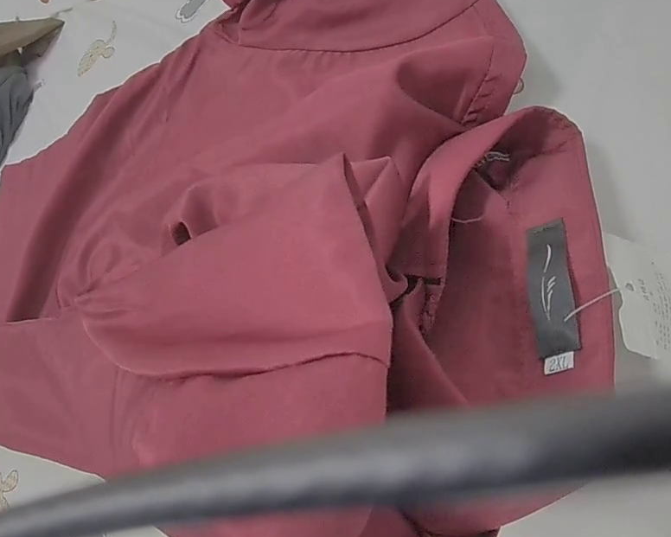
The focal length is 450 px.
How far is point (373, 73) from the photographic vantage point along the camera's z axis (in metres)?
0.207

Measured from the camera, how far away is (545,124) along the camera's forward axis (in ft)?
0.606

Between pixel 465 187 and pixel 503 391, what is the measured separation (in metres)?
0.088

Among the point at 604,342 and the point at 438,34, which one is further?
the point at 438,34

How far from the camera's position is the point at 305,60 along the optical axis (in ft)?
0.954

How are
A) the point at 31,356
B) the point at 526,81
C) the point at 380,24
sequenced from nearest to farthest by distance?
the point at 526,81
the point at 380,24
the point at 31,356

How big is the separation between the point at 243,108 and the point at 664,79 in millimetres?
253

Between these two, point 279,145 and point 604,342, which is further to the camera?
point 279,145

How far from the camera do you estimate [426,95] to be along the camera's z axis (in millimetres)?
208

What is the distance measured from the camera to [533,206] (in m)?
0.184

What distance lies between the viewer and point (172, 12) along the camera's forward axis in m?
0.442

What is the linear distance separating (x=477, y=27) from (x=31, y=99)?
0.642 m

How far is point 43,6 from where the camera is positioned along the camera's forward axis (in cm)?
72.2

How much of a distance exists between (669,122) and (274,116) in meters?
0.221

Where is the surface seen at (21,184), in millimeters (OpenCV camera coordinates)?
(-373, -112, 464)

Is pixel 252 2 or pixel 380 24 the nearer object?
pixel 380 24

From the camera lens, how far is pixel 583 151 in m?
0.182

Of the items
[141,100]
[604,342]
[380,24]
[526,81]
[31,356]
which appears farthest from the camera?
[141,100]

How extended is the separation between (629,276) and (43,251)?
0.430 m

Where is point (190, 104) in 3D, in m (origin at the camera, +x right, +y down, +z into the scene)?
(-0.114, -0.134, 0.343)

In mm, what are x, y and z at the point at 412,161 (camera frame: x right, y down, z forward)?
(37, -52, 217)

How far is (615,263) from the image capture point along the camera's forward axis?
0.582ft

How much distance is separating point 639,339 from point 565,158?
0.081 metres
